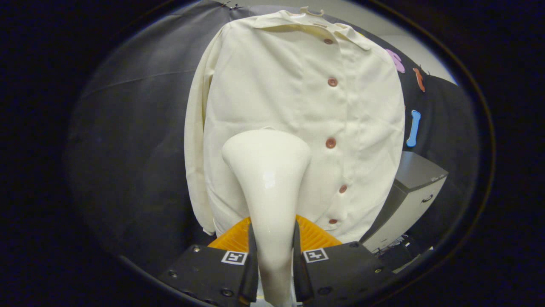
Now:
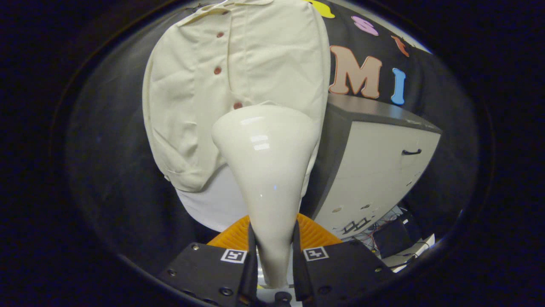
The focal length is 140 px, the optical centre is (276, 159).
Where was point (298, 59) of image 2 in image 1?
[393, 143]
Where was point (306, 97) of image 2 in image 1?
[389, 178]
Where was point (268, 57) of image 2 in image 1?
[378, 139]
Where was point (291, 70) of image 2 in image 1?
[388, 155]
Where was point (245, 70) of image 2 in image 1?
[359, 149]
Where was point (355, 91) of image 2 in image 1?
hidden
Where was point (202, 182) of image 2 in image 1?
hidden
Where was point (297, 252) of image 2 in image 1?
on the gripper
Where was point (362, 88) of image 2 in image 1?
hidden
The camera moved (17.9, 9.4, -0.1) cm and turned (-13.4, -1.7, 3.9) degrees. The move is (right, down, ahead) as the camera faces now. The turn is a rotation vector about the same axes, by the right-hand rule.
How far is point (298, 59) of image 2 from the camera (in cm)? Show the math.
In image 1: (393, 143)
Lens distortion: too large to triangulate
Depth by eye ≈ 16.5 cm
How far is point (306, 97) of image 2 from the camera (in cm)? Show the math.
In image 1: (389, 178)
Lens distortion: too large to triangulate
Depth by eye ≈ 19.9 cm
